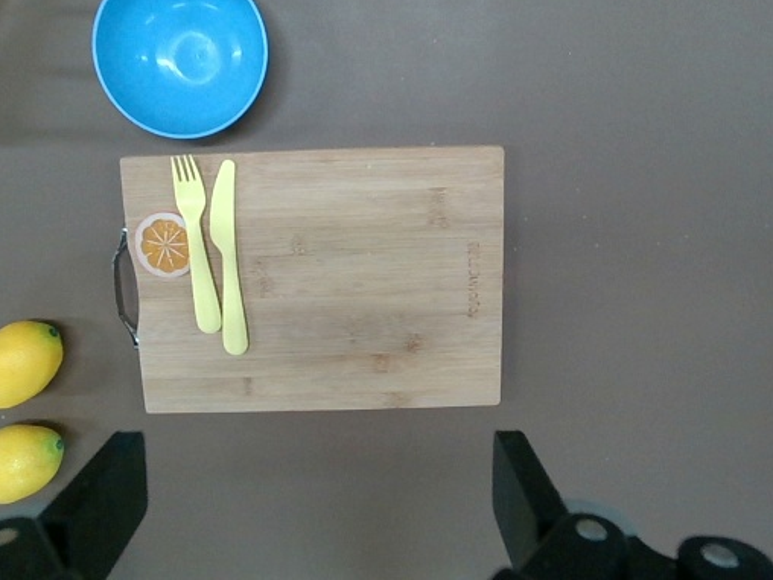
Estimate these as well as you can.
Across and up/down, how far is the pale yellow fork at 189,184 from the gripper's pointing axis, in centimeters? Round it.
Go 13 centimeters to the left and 6 centimeters up.
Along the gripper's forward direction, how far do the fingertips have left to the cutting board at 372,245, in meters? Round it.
About 0.35 meters along the axis.
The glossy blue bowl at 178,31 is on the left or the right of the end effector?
Going by the photo, left.
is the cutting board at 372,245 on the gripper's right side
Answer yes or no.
yes
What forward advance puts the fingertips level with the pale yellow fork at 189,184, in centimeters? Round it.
Estimated 35 centimeters.
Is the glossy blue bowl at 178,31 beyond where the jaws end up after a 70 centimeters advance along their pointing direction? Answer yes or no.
no
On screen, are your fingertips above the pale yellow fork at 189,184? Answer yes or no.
No.
